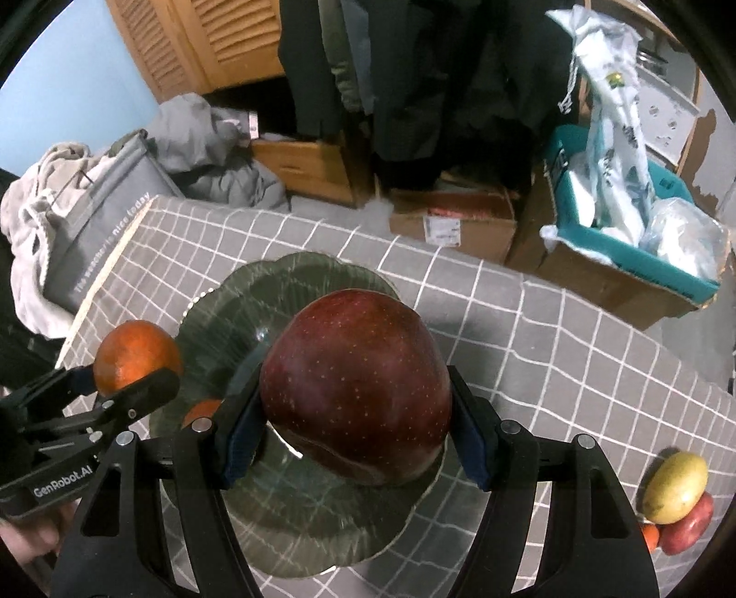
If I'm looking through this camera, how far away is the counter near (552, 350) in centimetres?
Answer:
17.3cm
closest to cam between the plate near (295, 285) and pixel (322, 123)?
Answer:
The plate near (295, 285)
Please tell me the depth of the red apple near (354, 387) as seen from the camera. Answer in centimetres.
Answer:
7.2cm
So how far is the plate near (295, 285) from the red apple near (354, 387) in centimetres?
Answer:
19.8cm
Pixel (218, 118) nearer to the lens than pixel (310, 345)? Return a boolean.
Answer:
False
